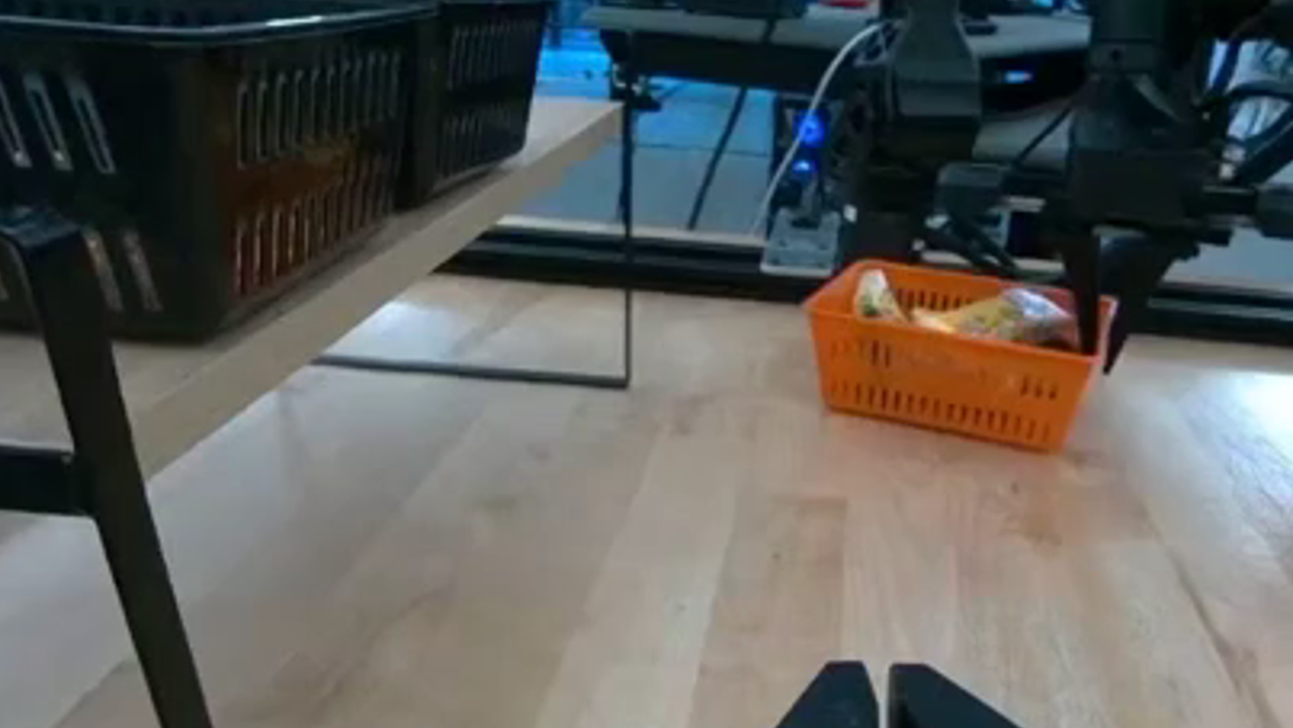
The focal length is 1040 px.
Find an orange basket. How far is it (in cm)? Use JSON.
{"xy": [983, 389], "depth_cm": 51.6}
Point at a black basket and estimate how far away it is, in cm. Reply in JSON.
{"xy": [178, 110], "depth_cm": 16.1}
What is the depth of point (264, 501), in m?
0.442
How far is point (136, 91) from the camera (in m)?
0.158
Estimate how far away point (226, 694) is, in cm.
33.2
